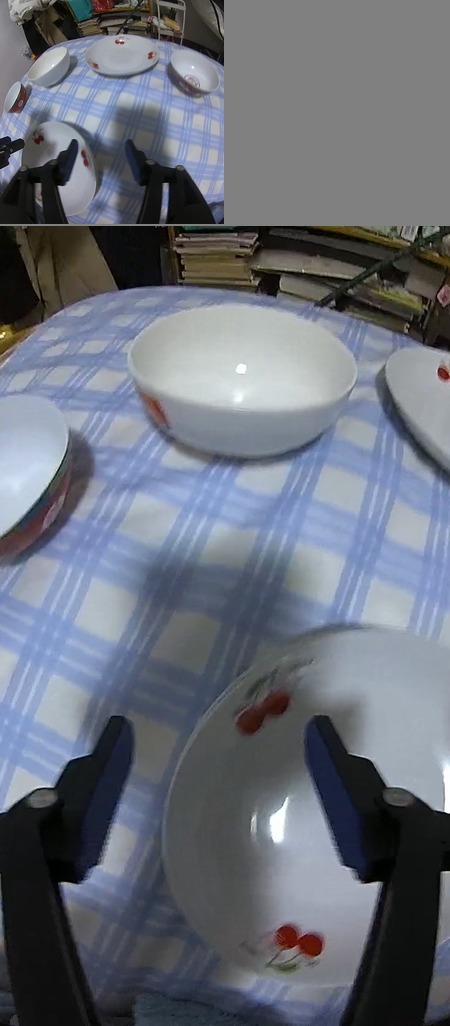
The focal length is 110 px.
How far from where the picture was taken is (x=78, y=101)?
21.2 centimetres

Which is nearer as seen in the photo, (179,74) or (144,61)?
(179,74)

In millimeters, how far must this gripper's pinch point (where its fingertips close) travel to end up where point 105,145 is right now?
43

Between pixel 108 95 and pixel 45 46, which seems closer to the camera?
pixel 108 95

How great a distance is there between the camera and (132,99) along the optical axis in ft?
0.624

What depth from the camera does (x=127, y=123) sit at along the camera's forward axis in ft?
0.577

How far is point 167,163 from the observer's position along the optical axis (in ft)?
0.453

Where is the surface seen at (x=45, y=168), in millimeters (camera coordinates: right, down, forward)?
(-49, 43, 60)

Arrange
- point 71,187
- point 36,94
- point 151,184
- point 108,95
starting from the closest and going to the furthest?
point 151,184 < point 71,187 < point 108,95 < point 36,94

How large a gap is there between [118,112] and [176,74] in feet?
0.421

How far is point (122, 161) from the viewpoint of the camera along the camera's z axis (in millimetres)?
154

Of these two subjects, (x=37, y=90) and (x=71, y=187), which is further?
(x=37, y=90)

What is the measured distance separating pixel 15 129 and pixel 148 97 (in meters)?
0.377

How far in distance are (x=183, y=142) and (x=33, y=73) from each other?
1.314ft

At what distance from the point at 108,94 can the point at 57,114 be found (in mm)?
116

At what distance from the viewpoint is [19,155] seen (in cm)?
18.7

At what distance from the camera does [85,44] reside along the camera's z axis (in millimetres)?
318

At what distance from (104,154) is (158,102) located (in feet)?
0.427

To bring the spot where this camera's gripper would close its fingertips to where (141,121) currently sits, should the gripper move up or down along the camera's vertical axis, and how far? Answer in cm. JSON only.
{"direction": "up", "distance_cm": 2.4}

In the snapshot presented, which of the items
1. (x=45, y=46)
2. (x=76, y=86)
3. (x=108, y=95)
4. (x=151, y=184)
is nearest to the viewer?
(x=151, y=184)

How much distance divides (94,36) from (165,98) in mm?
353

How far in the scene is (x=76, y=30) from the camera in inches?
31.44

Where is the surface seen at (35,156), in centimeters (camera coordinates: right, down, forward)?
(-16.0, 9.6, 16.9)

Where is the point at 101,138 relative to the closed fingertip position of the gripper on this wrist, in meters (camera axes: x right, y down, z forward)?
(-0.006, 0.005, 0.046)

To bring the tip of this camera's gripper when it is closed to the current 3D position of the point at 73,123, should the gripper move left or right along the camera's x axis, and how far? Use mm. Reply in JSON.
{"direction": "left", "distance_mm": 63}

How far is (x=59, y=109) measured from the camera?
0.696ft

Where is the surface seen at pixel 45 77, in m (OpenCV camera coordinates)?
(-0.155, -0.084, 0.206)
